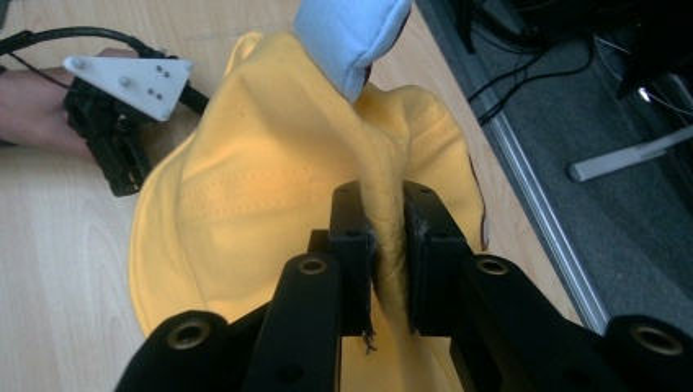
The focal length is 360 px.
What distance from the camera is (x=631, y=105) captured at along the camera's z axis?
1491 millimetres

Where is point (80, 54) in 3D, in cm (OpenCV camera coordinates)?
(-29.7, -15.8, 39.5)

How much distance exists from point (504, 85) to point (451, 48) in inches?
9.69

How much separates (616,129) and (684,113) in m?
0.320

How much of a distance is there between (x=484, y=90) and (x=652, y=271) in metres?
0.867

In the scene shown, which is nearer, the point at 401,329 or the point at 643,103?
the point at 401,329

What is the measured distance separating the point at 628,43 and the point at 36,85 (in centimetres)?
208.9

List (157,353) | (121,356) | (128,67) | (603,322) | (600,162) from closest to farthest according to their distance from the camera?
(157,353), (128,67), (121,356), (603,322), (600,162)

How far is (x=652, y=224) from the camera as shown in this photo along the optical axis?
4.276 ft

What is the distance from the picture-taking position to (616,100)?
1.479 meters

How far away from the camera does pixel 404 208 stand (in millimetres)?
94

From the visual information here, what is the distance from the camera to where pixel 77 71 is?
8.90 inches

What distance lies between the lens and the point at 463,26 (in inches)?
52.99

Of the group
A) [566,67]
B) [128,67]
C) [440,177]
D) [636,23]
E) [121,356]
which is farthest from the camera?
[636,23]

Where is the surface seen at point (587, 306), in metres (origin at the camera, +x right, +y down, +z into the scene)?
(0.779, 0.357, 1.136)

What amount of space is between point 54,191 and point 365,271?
0.388 metres

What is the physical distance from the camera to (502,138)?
50.17 inches

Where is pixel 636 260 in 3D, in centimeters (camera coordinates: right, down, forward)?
(101.9, 22.8, 123.5)

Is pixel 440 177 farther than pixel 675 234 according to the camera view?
No

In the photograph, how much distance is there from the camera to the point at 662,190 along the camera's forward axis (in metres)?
1.371

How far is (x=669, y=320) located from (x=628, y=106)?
0.855 meters

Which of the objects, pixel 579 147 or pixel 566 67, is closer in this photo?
pixel 579 147

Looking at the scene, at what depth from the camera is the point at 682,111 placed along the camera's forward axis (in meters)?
1.467
